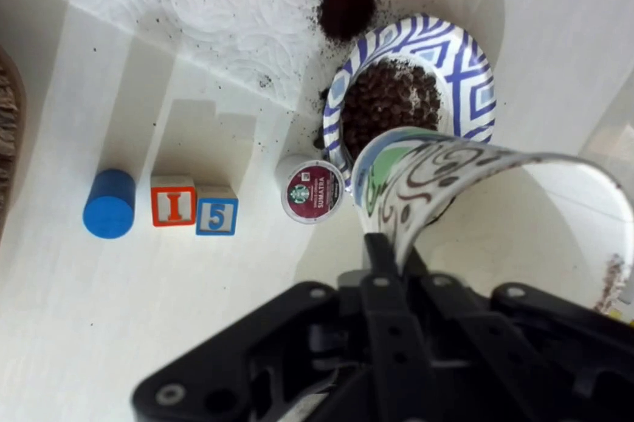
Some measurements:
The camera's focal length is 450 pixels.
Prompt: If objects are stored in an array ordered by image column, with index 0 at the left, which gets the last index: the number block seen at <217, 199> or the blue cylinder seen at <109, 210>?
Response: the number block

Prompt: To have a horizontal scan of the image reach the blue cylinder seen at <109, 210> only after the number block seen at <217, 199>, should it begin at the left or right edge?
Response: right

